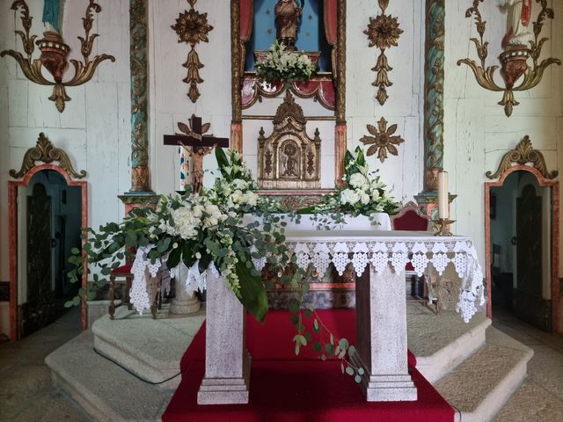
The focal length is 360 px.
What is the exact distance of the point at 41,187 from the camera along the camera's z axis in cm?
567

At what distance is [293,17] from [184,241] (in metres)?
4.89

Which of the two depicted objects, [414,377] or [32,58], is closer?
[414,377]

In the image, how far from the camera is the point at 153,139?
5.57 m

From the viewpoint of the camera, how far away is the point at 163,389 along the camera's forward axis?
290 centimetres

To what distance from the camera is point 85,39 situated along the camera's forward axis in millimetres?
5355

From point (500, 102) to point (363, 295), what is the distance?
4609 millimetres

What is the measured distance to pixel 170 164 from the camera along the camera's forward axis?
18.4 ft

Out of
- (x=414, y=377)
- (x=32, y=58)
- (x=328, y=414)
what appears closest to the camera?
(x=328, y=414)

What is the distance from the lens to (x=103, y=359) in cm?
356

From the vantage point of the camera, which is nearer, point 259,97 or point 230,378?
point 230,378

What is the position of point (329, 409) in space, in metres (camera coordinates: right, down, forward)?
(0.29, 1.19, 2.17)

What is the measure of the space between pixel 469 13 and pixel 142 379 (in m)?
6.49

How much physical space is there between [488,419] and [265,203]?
103 inches

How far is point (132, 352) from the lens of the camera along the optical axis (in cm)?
326

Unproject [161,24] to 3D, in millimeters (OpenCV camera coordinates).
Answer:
(-1875, -2919, 5621)

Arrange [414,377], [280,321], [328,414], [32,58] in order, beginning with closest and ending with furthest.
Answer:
[328,414] → [414,377] → [280,321] → [32,58]

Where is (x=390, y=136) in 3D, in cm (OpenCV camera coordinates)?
(171, -117, 566)

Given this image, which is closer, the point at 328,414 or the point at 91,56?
the point at 328,414

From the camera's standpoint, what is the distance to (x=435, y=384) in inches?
115

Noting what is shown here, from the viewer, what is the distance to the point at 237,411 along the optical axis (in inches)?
82.7

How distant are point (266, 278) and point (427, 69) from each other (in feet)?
13.5

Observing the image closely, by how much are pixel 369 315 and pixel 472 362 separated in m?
1.76
